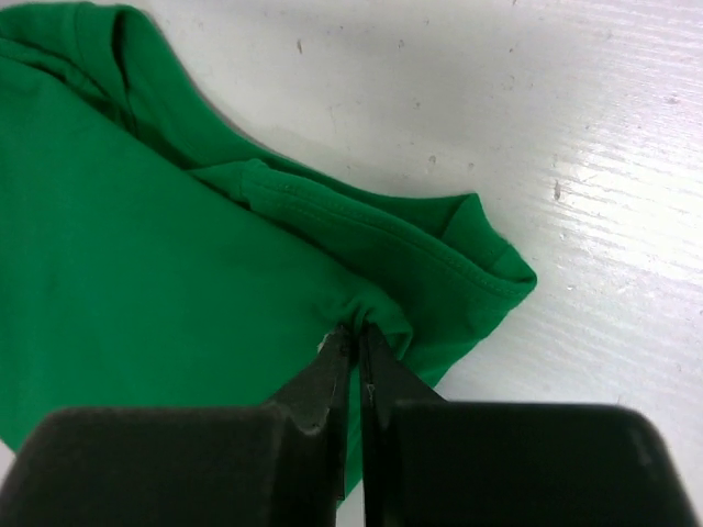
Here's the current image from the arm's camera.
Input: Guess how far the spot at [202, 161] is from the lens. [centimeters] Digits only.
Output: 17.6
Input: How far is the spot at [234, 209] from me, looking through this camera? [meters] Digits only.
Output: 0.168
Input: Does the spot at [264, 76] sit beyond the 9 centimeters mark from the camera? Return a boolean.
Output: True
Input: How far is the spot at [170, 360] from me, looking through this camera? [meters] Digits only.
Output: 0.192
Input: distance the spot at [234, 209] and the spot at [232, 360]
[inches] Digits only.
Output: 2.5
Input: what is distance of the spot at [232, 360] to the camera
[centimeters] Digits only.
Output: 18.1
